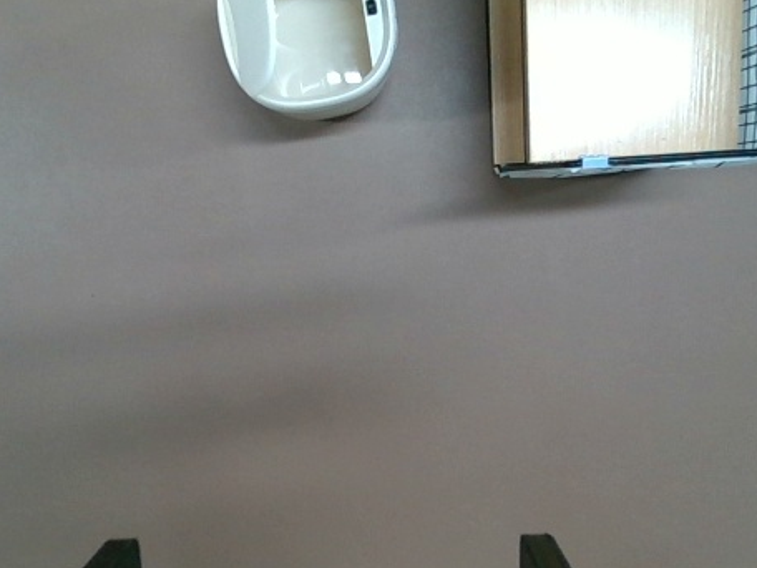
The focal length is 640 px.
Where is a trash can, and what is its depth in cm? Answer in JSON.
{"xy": [309, 19], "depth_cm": 58.2}
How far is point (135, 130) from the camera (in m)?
0.623
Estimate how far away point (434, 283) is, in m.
0.647
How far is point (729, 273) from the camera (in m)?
0.640
